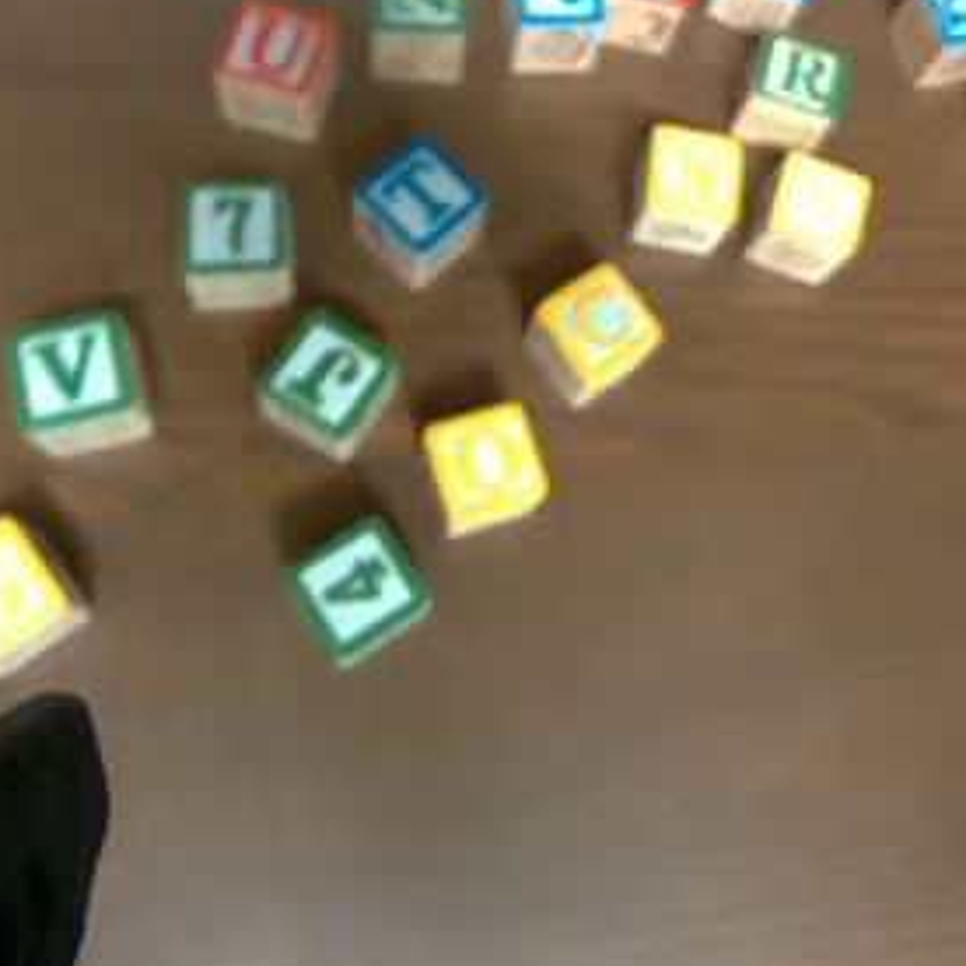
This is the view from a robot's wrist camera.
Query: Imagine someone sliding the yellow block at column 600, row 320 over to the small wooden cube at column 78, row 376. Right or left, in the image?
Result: Left
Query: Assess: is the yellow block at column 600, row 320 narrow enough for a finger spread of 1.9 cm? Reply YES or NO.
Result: NO
